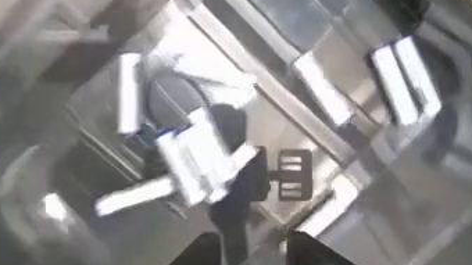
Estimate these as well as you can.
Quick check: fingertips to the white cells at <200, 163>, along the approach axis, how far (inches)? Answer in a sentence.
In the pointing direction, the distance still to close between the jaws and the white cells at <200, 163> is 5.1 in.
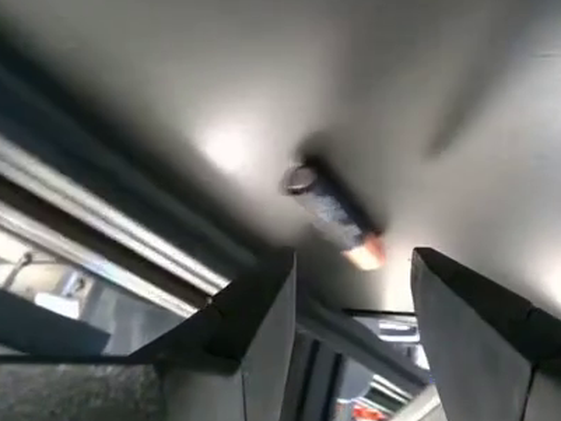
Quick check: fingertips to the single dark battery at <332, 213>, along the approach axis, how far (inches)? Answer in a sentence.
In the pointing direction, the distance still to close between the jaws and the single dark battery at <332, 213> is 0.4 in.
